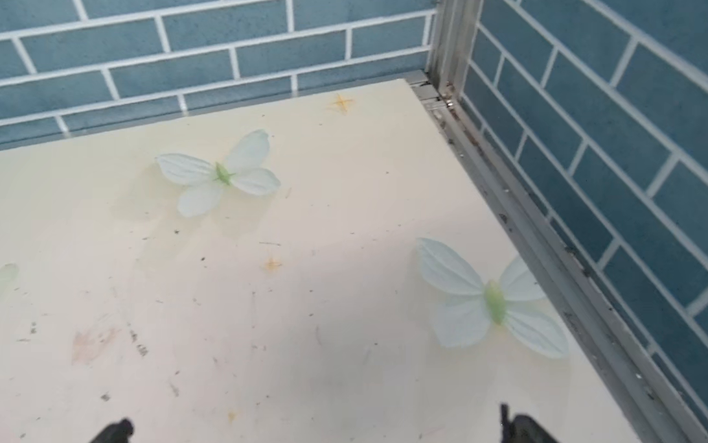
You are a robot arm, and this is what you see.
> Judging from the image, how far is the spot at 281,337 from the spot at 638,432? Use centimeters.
22.3
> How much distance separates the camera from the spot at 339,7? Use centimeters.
42.2
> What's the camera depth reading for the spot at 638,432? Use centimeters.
29.2
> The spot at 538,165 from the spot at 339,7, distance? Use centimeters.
23.8
